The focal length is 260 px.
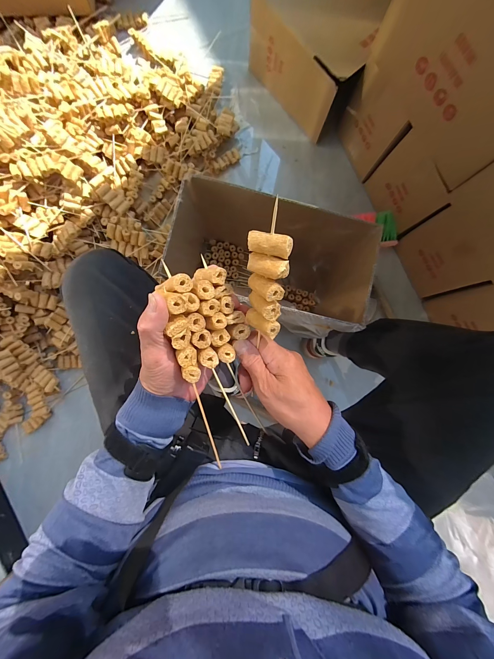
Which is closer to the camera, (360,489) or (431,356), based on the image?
(360,489)

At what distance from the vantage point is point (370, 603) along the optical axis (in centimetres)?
25.9

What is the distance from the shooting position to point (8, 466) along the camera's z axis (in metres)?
0.738

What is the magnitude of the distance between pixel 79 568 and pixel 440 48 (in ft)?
3.136

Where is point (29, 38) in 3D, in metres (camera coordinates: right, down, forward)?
(-0.589, -0.787, 0.707)

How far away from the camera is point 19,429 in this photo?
28.77 inches

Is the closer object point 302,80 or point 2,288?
point 2,288

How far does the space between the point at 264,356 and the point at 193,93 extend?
0.859m

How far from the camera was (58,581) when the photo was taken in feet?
0.774

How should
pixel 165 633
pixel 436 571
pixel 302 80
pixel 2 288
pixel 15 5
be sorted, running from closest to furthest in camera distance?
pixel 165 633
pixel 436 571
pixel 2 288
pixel 302 80
pixel 15 5

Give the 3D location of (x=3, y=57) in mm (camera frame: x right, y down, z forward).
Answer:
(-632, -707, 679)

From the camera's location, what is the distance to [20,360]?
0.676 m

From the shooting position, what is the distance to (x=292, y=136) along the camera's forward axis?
81.1cm

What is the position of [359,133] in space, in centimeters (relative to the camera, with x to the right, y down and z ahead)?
(31.8, -55.3, 73.8)

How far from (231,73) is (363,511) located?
1177mm

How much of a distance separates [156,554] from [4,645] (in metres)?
0.108

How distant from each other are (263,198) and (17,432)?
2.929ft

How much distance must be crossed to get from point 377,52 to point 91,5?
81.9 centimetres

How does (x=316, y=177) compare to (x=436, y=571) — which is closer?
(x=436, y=571)

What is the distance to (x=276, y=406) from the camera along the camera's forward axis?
10.59 inches

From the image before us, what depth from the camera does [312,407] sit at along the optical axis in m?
0.266

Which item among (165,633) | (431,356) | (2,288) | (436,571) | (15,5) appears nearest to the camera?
(165,633)

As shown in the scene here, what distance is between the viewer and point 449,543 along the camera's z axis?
74.1cm
